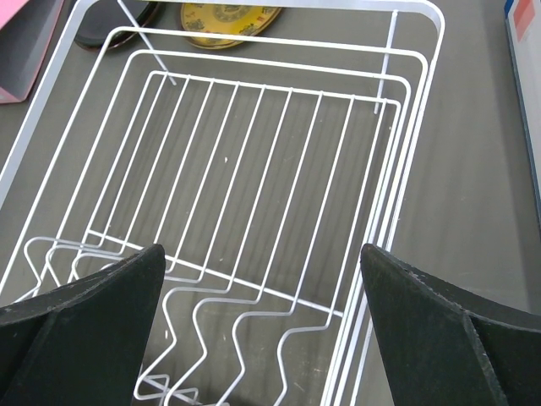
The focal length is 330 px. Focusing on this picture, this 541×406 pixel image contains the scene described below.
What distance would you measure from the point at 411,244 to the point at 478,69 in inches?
6.98

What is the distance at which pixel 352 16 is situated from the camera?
14.30 inches

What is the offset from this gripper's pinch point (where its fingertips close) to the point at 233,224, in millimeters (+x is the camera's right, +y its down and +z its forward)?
(-33, -1, 185)

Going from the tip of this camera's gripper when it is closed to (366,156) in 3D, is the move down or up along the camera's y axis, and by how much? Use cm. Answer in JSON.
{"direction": "up", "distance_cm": 6.7}

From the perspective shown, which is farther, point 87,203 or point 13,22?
point 13,22

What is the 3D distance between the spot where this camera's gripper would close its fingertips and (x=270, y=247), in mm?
168

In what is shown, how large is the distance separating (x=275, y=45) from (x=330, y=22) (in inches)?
2.60

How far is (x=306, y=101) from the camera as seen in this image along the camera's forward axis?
350mm

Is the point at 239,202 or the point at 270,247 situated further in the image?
the point at 239,202

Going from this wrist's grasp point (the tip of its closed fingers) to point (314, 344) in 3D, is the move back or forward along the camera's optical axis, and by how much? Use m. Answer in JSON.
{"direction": "forward", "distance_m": 0.132}

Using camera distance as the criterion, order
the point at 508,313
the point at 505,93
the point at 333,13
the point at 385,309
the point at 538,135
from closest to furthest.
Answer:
the point at 508,313, the point at 385,309, the point at 538,135, the point at 505,93, the point at 333,13

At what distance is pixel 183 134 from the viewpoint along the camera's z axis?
0.384 m

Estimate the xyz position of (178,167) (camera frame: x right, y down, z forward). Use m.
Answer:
(-0.103, -0.044, 0.374)

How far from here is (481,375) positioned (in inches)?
2.60

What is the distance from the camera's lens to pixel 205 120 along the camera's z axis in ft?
1.251

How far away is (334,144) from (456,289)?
248mm

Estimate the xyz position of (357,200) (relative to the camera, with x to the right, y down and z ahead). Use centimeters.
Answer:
(8.1, -0.5, 30.5)

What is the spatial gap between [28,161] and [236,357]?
391mm

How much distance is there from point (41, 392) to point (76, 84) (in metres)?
0.503

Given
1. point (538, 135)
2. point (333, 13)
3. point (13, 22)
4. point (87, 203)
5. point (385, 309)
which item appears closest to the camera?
point (385, 309)

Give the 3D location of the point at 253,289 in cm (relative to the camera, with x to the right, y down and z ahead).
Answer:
(-1.6, 7.8, 30.9)

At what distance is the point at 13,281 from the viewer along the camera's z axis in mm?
398

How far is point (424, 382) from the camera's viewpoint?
0.090 m

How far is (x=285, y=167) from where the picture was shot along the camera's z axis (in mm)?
335

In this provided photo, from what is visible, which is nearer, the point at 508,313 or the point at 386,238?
the point at 508,313

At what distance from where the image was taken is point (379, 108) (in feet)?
1.062

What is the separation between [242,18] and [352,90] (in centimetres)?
17.6
